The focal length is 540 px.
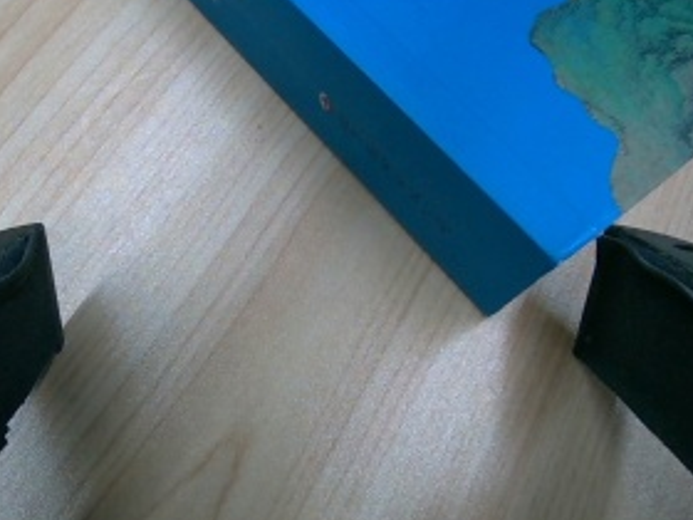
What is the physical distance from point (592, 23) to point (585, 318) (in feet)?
0.16

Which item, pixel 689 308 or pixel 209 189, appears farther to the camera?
pixel 209 189

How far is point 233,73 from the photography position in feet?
0.38

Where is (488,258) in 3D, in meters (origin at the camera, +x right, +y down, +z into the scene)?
(0.022, 0.000, 0.090)

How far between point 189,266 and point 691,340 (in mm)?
77

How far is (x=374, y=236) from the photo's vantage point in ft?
0.34

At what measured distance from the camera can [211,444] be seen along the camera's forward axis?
3.42 inches

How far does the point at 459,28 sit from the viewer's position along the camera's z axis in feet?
0.28

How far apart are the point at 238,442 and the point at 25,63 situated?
0.308 ft

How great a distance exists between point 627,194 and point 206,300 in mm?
67

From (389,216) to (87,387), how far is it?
0.06 metres

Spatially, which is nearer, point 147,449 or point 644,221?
point 147,449

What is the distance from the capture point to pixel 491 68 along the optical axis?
0.08 m

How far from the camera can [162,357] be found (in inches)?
3.58

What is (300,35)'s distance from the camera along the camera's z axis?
94 mm

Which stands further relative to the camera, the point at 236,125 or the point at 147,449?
the point at 236,125

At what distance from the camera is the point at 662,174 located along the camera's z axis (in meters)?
0.08

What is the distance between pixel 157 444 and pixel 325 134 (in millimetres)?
66

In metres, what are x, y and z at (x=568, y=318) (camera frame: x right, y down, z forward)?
(0.040, 0.011, 0.103)

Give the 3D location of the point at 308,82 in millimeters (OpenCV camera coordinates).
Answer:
(-8, -34, 102)

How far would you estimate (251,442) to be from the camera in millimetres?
88
